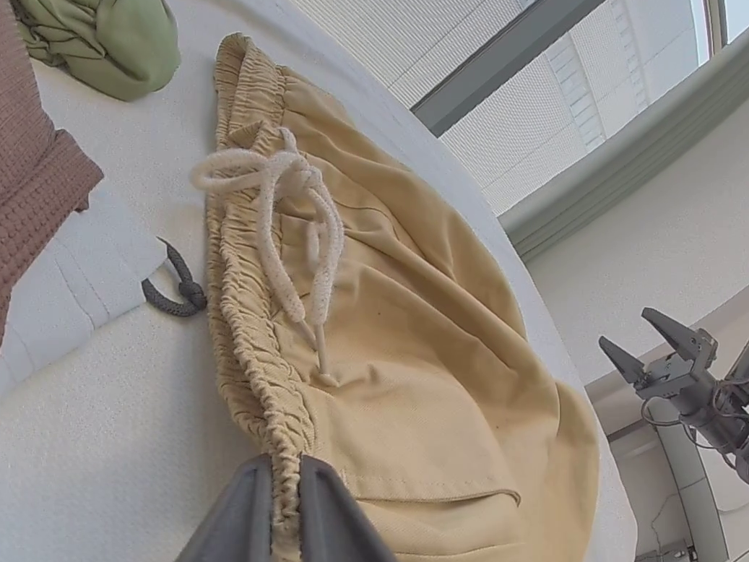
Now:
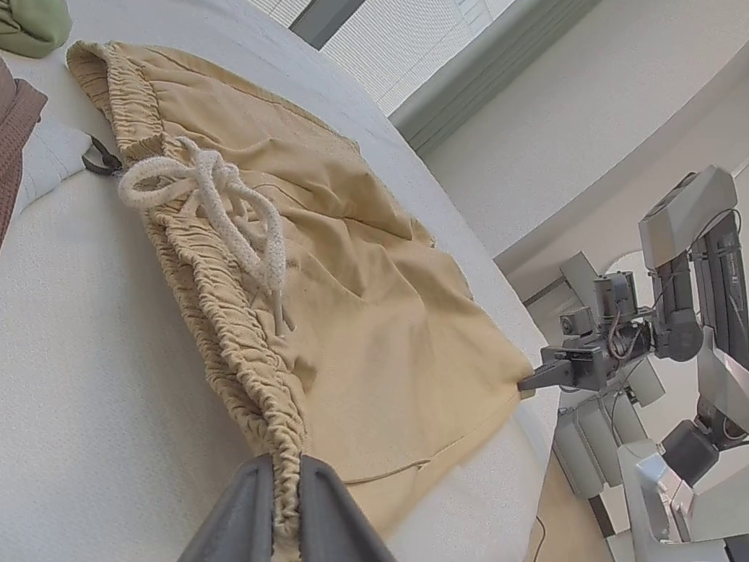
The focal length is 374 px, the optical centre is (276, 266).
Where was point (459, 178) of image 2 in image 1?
[558, 292]
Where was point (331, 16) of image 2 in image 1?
[448, 110]
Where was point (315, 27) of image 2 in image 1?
[433, 117]
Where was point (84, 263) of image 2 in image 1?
[107, 511]
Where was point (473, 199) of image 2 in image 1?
[568, 319]
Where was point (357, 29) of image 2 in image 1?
[476, 124]
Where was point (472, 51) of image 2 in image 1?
[588, 161]
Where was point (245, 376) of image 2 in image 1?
moved
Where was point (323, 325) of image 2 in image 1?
out of view
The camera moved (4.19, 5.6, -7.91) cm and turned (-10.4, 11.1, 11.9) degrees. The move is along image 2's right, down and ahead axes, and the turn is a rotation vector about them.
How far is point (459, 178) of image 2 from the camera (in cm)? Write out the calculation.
Same point in image 1: (558, 292)
Lens distortion: too large to triangulate
Estimated depth ~ 202.7 cm
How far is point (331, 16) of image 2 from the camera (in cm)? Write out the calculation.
Same point in image 1: (448, 110)
Lens distortion: too large to triangulate
Estimated depth ~ 130.8 cm
